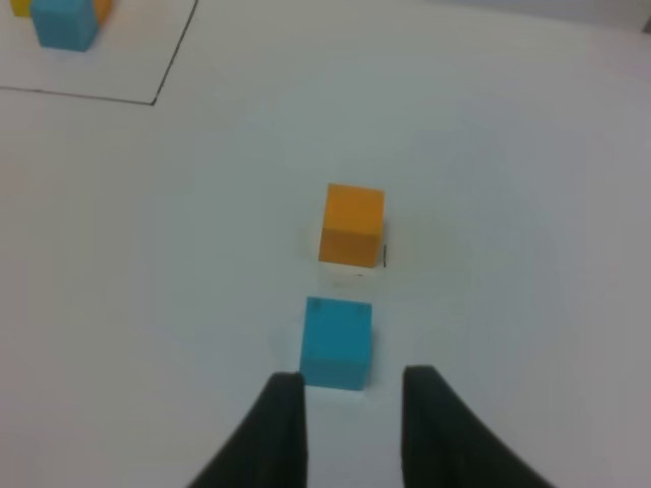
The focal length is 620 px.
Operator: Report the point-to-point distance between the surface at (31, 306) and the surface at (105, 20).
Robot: I get 12.6 inches.
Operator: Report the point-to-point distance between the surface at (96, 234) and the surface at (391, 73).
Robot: I get 12.2 inches.
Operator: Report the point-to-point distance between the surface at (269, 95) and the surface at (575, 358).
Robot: I get 13.0 inches.
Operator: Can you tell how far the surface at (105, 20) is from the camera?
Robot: I'd estimate 23.3 inches.
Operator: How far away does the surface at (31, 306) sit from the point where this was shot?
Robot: It's 15.6 inches away.
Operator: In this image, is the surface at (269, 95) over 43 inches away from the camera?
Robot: Nope
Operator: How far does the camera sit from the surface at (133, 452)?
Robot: The surface at (133, 452) sits about 3.8 inches away.
